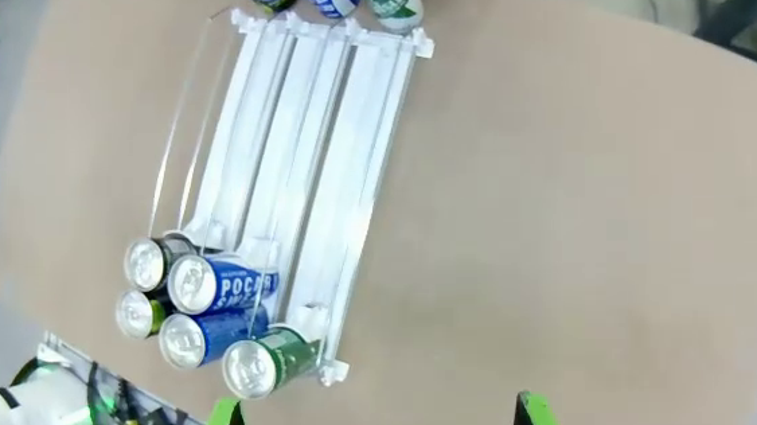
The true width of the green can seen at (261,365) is 0.044m.
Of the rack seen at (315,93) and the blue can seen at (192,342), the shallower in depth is the blue can.
